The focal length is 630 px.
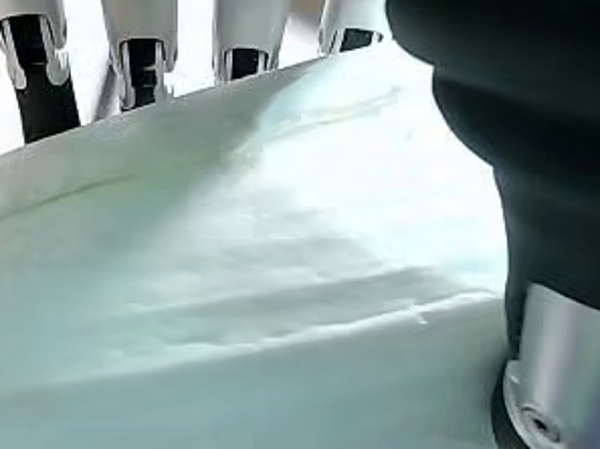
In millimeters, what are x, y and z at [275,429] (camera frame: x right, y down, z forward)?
(-4, 35, 107)

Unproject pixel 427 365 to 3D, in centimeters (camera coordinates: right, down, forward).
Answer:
(2.0, 2.3, 10.6)

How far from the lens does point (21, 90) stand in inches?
5.57

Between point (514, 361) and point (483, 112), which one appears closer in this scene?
point (483, 112)

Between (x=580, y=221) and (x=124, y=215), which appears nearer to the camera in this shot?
(x=580, y=221)

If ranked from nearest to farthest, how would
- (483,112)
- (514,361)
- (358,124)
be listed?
(483,112)
(514,361)
(358,124)

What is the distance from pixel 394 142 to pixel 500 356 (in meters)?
0.039

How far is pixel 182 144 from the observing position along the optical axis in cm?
11.3

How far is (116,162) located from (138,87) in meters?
0.051

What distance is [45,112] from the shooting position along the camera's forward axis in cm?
14.7

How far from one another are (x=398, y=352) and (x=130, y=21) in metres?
0.090

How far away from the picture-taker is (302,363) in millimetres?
102

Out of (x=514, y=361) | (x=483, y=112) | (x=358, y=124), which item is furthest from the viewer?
(x=358, y=124)

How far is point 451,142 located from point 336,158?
2.0cm

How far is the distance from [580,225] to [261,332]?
0.164 feet

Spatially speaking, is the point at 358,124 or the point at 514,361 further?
the point at 358,124

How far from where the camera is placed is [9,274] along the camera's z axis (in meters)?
0.109

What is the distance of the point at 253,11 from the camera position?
0.455 feet

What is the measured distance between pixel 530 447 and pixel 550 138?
5.6 centimetres

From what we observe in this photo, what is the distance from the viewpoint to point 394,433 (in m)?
0.111

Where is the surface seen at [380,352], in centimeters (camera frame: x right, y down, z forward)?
(1.2, 2.1, 10.3)

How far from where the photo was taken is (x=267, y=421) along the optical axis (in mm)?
107

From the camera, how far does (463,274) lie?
105mm
